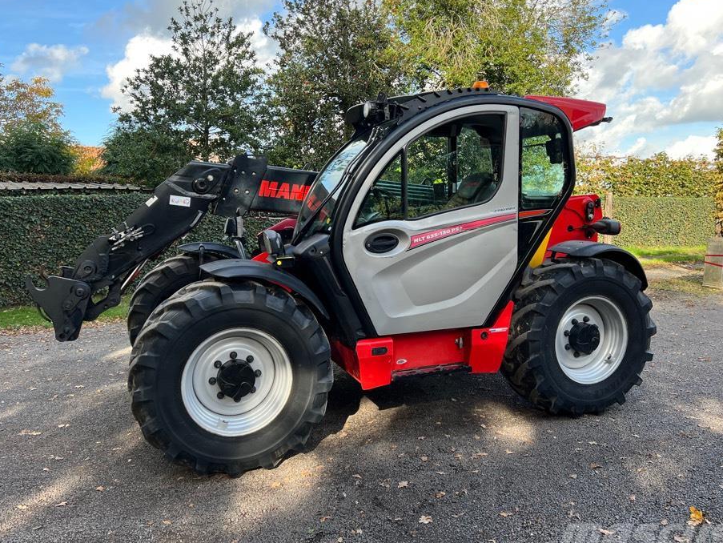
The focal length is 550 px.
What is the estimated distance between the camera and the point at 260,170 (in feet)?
13.4

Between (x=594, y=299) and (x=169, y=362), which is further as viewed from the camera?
(x=594, y=299)

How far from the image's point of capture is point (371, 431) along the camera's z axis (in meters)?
4.02

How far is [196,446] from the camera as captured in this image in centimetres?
327

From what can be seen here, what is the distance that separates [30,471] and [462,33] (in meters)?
14.1

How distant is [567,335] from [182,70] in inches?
491

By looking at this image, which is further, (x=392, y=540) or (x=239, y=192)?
(x=239, y=192)

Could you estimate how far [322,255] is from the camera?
3.57m

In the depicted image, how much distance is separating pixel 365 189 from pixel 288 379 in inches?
52.0

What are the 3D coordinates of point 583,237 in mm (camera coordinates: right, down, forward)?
(1949, -300, 4853)

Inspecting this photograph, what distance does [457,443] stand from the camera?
3836mm

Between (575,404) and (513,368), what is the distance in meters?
0.55

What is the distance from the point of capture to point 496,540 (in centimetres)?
277

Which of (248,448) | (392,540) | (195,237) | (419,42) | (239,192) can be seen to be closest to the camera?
(392,540)

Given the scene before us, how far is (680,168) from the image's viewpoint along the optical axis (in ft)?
65.5

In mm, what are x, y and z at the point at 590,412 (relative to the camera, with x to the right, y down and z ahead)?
(1766, 1083, 4286)

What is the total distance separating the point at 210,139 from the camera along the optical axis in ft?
46.4

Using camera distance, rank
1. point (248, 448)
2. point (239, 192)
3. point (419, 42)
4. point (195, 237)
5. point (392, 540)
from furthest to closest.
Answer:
1. point (419, 42)
2. point (195, 237)
3. point (239, 192)
4. point (248, 448)
5. point (392, 540)

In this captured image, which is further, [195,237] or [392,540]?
[195,237]

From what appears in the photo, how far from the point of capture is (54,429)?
13.8ft

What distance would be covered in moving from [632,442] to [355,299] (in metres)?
2.16

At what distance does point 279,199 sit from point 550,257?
2.24 meters

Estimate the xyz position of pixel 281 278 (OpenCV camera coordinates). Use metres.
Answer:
(-0.51, 0.04, 3.52)
